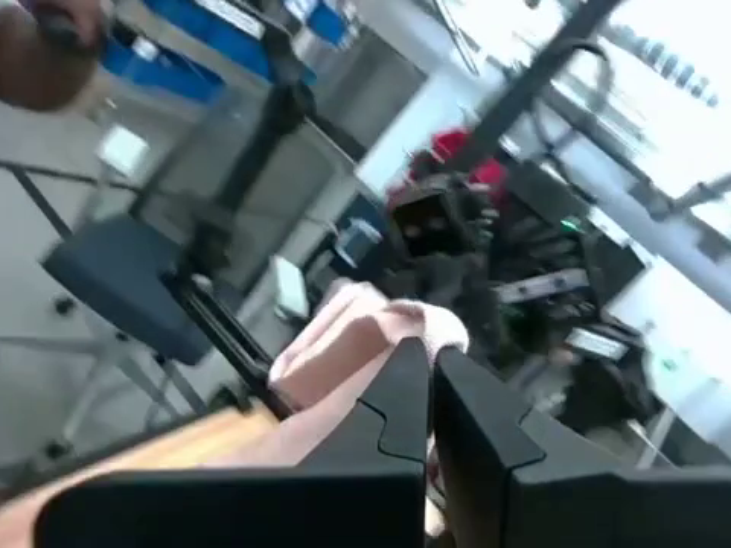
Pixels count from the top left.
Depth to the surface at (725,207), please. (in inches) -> The camera sees the surface at (725,207) at a depth of 123.5 in.
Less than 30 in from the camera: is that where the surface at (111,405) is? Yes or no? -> no
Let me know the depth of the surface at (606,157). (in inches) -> Seen from the camera, the surface at (606,157) lies at a depth of 134.8 in.
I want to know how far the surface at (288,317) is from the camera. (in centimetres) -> The depth of the surface at (288,317) is 137.2 cm.
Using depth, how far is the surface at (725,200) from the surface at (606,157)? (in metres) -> The distance of the surface at (725,200) from the surface at (606,157) is about 0.786 m.
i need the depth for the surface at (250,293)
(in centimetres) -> The surface at (250,293) sits 159.6 cm from the camera.
